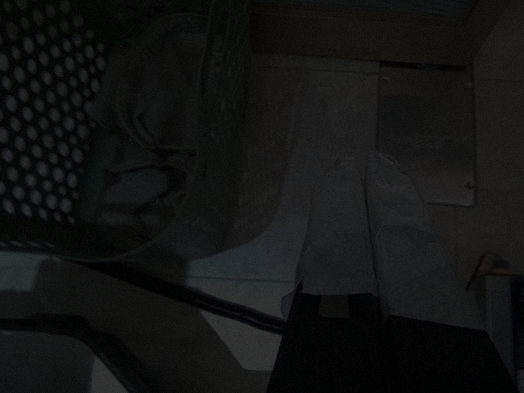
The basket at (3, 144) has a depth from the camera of 57.4 centimetres.
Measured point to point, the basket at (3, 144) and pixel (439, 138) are 59.7 centimetres apart.
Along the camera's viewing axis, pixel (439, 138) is 72.3 centimetres out.
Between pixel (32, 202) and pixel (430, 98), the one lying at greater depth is pixel (430, 98).
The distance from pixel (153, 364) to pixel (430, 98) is 58.7 centimetres.
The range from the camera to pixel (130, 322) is 71.4 centimetres.
